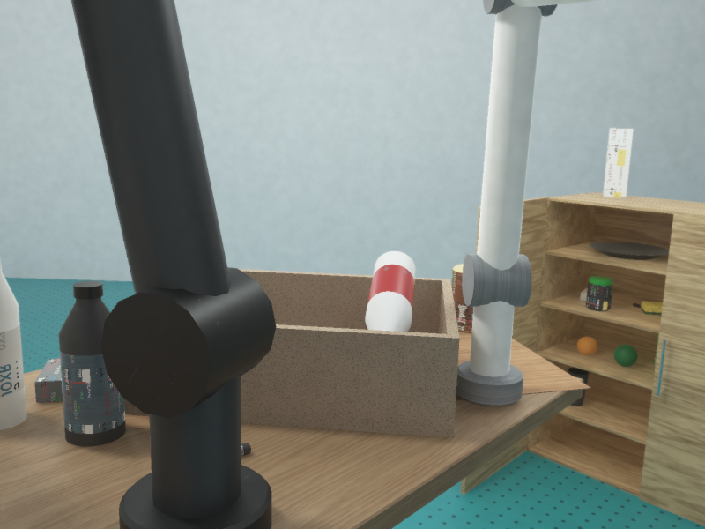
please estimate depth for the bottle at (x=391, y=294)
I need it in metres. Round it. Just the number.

0.88

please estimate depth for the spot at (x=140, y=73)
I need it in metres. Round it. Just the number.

0.50

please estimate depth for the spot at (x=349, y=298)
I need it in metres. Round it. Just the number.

1.06

